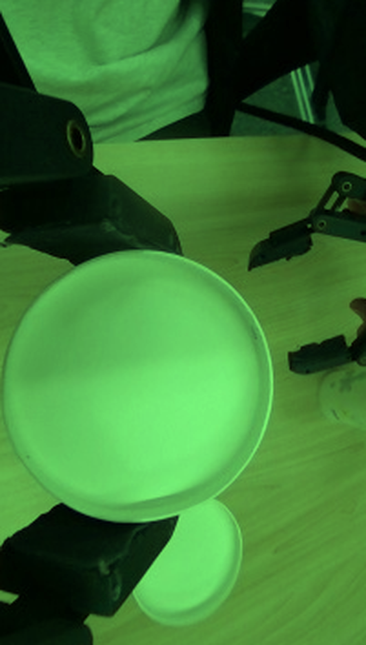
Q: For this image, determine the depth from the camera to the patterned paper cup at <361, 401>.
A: 35.6 cm
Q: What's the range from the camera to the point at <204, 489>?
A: 7.3 cm
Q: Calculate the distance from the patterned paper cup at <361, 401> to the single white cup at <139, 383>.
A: 33.3 cm
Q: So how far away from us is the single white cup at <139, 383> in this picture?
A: 7.5 cm
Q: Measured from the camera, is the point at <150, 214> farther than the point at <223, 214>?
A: no
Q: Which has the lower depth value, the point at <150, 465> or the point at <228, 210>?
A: the point at <150, 465>
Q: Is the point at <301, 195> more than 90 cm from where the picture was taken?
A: no
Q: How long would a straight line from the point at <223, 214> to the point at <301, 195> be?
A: 10.3 cm
